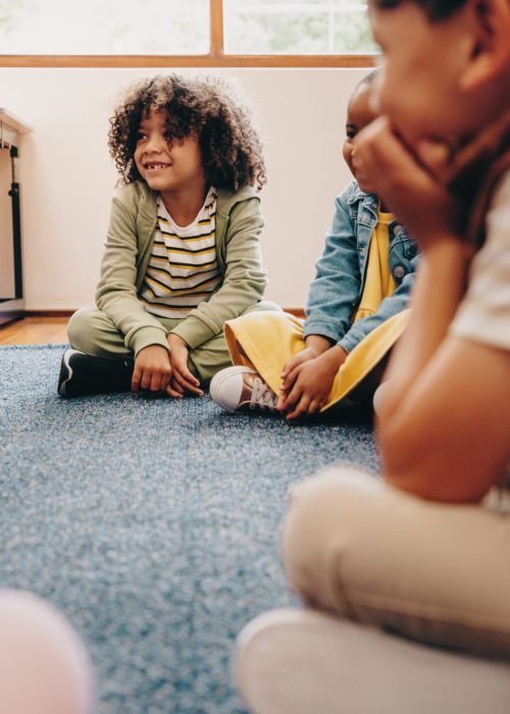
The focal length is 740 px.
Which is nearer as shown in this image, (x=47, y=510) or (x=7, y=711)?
(x=7, y=711)

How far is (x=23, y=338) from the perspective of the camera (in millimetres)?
2043

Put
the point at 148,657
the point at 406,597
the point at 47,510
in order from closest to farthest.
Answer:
the point at 406,597 → the point at 148,657 → the point at 47,510

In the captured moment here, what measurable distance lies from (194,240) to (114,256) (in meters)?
0.16

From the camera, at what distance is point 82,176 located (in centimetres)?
248

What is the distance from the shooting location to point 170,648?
0.47 m

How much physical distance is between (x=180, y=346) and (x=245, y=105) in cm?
64

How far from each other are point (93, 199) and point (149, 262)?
3.75ft

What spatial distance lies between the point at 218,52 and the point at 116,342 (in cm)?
146

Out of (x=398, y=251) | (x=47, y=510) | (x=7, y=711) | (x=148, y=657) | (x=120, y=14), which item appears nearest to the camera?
(x=7, y=711)

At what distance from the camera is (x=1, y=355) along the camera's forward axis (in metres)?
1.69

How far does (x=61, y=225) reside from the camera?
2500mm

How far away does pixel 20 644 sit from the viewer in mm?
338

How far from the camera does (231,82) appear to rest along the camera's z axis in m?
1.79

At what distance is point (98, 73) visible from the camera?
2.43 meters

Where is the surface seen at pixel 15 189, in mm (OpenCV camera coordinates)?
(-785, -550, 2428)

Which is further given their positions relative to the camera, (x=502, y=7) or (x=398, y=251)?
(x=398, y=251)

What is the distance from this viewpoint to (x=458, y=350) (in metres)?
0.35

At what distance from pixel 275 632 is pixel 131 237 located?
1131mm

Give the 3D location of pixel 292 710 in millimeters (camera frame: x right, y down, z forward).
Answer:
(19, 183, 384)

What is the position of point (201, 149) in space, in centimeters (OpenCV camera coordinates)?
(-11, -41, 147)

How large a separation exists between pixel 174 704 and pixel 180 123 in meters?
1.22

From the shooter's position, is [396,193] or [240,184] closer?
[396,193]
